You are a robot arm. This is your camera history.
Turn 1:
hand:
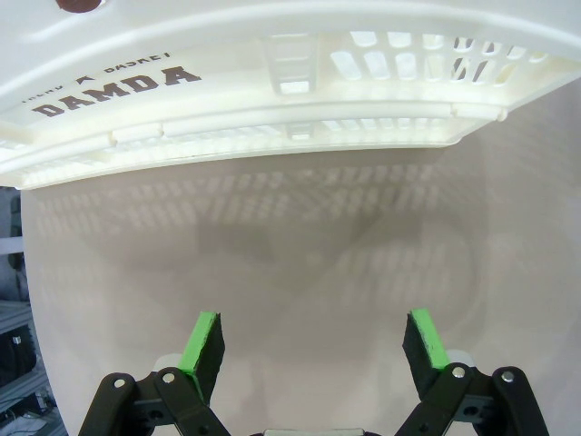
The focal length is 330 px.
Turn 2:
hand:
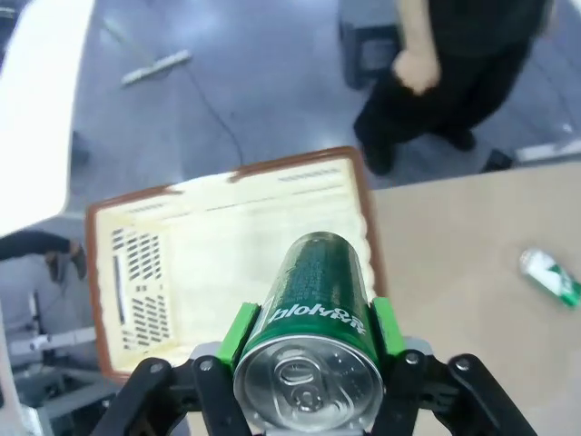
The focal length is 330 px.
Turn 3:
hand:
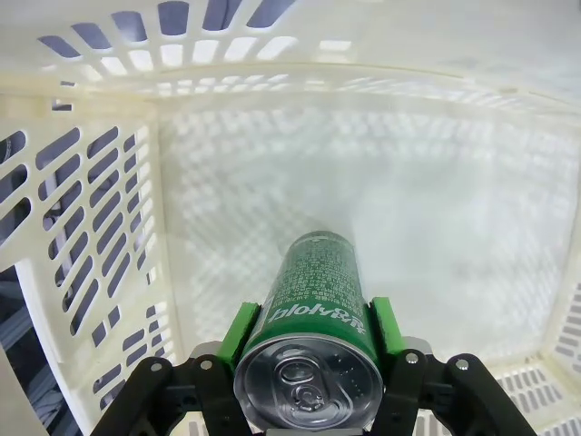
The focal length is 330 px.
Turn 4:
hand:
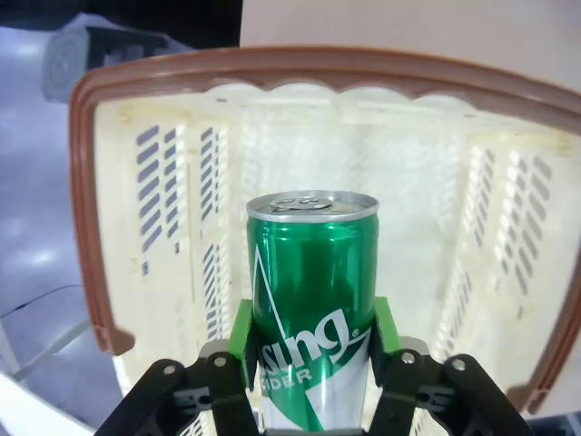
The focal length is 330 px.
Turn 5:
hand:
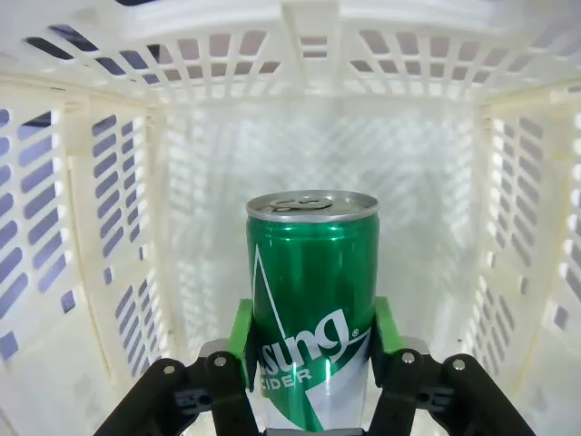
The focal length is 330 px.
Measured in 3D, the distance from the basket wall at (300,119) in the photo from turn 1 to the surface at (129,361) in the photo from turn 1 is 23.4 cm.
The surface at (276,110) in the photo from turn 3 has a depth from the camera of 20.0 cm.
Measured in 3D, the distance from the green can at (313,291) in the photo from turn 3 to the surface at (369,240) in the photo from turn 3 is 11.1 cm.
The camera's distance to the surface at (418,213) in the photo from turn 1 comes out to 22.0 cm.
